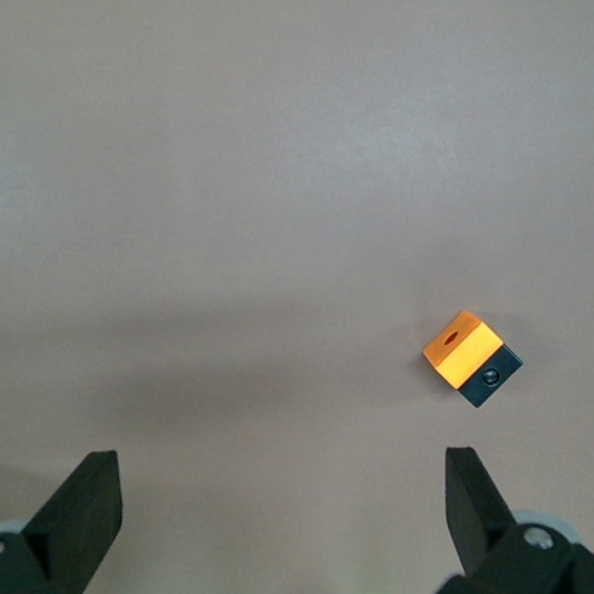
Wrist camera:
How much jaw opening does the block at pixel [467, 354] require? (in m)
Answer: 0.086 meters
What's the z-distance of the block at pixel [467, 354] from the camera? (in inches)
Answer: 23.2 inches
